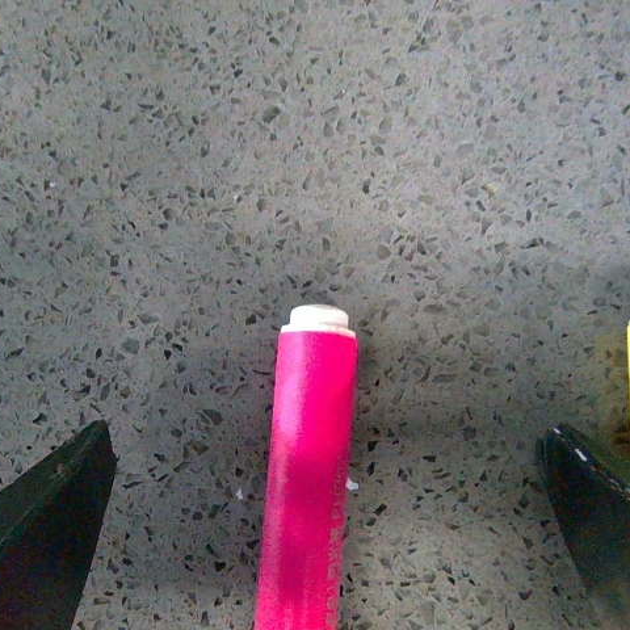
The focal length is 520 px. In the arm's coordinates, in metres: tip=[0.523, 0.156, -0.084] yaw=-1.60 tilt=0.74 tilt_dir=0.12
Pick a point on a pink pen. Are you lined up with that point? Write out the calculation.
Pink pen: pixel (298, 578)
Spot straight below the gripper: (315, 438)
Gap right in the picture ~ -0.002 m
Gap up in the picture ~ -0.024 m
Picture right, in the arm's axes = (cos(yaw), sin(yaw)) = (cos(-1.60), sin(-1.60)) = (-0.029, -1.000)
Picture up, in the arm's axes = (-sin(yaw), cos(yaw)) = (1.000, -0.029)
Move = gap right * picture right + gap up * picture up = -0.002 * (-0.029, -1.000) + (-0.024) * (1.000, -0.029) = (-0.024, 0.003) m
Target = tip + move = (0.523, 0.156) + (-0.024, 0.003) = (0.499, 0.159) m
Length of the move = sqrt((-0.024)**2 + 0.003**2) = 0.024 m
Lined up (within 0.02 m)? 0.024 >= 0.02, so no
